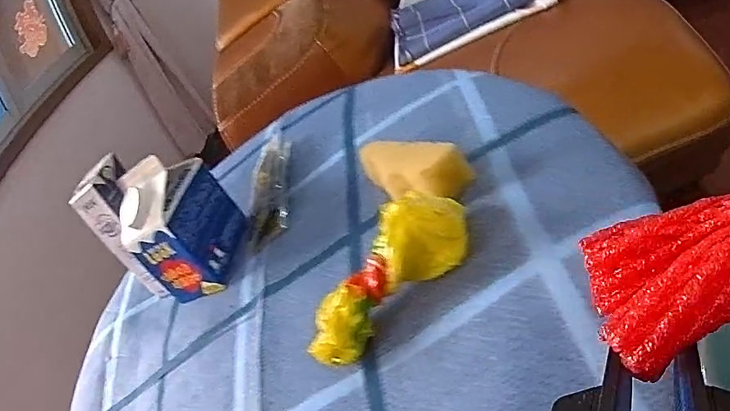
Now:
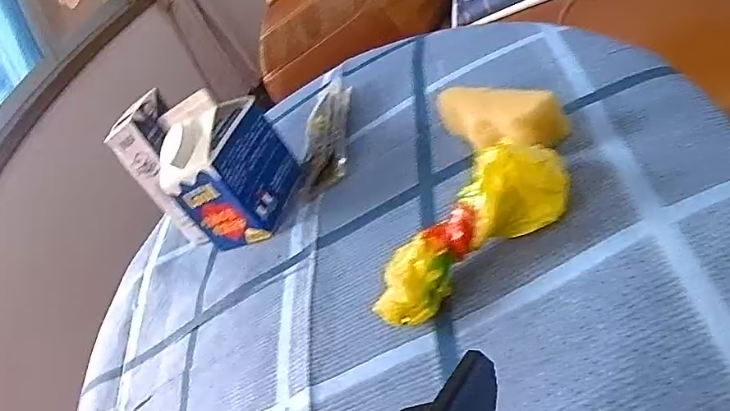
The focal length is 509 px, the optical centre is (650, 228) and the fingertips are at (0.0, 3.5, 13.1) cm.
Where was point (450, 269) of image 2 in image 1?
[370, 313]
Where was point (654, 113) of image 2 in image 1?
[549, 155]
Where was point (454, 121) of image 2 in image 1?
[374, 174]
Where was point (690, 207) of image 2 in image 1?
[574, 244]
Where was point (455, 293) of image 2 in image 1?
[377, 333]
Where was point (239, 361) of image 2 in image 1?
[203, 403]
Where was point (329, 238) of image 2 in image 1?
[274, 287]
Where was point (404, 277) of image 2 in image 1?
[331, 322]
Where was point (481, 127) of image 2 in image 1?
[394, 180]
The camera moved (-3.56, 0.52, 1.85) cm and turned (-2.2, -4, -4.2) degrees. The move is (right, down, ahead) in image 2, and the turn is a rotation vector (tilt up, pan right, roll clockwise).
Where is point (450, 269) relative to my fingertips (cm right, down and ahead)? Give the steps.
In image 1: (370, 313)
Lens distortion: too large to triangulate
Depth ≈ 21.2 cm
Right of the camera ≈ -8.9 cm
Down from the camera ≈ 1.8 cm
From the fingertips = (right, down, depth) − fingertips = (-8.9, 1.8, 21.2) − (0.0, 3.5, 13.1) = (-8.9, -1.7, 8.1) cm
Between the fingers? no
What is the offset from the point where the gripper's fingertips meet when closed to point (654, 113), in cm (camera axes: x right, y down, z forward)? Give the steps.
In image 1: (549, 155)
Lens distortion: small
Corrected for the turn = (549, 155) rotated by (2.2, 4, 4.2) degrees = (591, 130)
Shift in x = 591 − 654 = -63 px
Pixels from centre = 591 − 650 = -59 px
Depth = (focal length × move right − pixels from centre × move ahead) / shift = (509 × (-3.56) − (-59) × 1.85) / (-63) = (-1812.04 − (-109.15)) / (-63) = -1702.89 / (-63) = 27.0 cm
Right of the camera ≈ 0.2 cm
Down from the camera ≈ -6.3 cm
From the fingertips = (right, down, depth) − fingertips = (0.2, -6.3, 27.0) − (0.0, 3.5, 13.1) = (0.2, -9.8, 13.9) cm
Between the fingers? no
